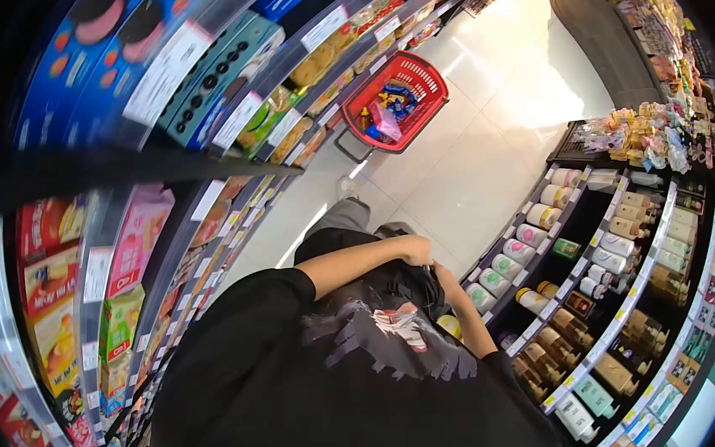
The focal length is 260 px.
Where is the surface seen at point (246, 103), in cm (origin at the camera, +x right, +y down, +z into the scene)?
(-16.6, -18.5, 34.2)

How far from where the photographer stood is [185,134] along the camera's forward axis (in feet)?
0.934

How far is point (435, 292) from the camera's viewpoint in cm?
50.4

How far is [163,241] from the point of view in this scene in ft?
1.472

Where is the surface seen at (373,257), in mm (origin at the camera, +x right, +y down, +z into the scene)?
(28, 59, 455)

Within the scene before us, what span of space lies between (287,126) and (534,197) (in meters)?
1.473

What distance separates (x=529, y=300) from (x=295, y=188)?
1360 millimetres

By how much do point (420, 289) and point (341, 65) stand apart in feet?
1.806

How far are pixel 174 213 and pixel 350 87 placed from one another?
71.4cm

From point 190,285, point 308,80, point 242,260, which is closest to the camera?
point 308,80

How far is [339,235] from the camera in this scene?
1.926 ft

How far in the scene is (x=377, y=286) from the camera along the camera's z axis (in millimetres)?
460

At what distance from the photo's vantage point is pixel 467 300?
1.686 ft

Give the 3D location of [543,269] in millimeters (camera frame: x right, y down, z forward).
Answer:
(916, 212, 1034)

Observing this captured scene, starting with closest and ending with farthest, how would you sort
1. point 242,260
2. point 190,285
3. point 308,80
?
point 308,80
point 190,285
point 242,260

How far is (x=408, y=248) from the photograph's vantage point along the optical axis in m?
0.495

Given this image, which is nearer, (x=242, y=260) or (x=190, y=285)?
(x=190, y=285)

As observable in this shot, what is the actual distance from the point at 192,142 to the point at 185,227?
0.763 ft

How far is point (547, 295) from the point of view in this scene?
98.5 centimetres

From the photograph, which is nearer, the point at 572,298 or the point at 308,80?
the point at 308,80

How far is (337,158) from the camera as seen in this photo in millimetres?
1513

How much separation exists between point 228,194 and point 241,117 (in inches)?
12.13
